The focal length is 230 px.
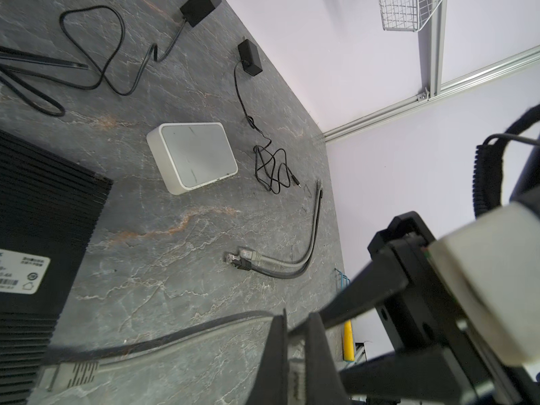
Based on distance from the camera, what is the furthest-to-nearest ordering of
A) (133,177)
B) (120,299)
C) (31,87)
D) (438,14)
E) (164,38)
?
(438,14), (164,38), (133,177), (120,299), (31,87)

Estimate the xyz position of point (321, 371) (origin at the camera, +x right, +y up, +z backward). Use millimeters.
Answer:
(14, -44, -63)

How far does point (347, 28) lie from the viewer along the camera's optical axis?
54.8 cm

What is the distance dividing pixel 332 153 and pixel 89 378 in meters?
0.895

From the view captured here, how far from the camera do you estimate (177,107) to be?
296mm

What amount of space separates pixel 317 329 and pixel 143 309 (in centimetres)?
19.2

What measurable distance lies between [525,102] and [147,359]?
1.039m

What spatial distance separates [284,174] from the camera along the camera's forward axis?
509mm

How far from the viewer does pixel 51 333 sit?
0.149 meters

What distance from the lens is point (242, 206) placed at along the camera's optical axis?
36.2 cm

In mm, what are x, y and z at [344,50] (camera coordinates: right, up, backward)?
(203, 389, -600)

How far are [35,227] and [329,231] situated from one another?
632mm

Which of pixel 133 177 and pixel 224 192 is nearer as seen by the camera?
pixel 133 177

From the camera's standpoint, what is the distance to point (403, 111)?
784mm

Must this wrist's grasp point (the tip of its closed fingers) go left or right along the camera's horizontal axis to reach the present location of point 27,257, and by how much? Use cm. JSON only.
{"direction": "left", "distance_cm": 14.9}

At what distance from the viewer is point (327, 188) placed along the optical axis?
0.764m

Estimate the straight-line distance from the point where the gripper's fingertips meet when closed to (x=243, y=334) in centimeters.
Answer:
24.3

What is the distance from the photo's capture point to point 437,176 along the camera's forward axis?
69.7 centimetres

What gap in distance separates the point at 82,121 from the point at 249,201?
0.221 meters

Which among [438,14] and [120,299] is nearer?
[120,299]

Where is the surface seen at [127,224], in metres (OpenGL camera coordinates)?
(-0.127, -0.018, -0.219)

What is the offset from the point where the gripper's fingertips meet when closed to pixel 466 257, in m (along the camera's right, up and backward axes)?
(0.043, 0.036, 0.039)

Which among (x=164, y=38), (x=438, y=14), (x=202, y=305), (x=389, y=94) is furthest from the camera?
(x=389, y=94)

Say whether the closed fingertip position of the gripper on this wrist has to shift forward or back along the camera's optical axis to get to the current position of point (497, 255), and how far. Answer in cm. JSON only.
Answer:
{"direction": "back", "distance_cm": 4.3}

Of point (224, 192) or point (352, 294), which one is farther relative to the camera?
point (224, 192)

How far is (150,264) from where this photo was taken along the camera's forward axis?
228mm

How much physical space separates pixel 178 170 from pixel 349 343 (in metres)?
0.573
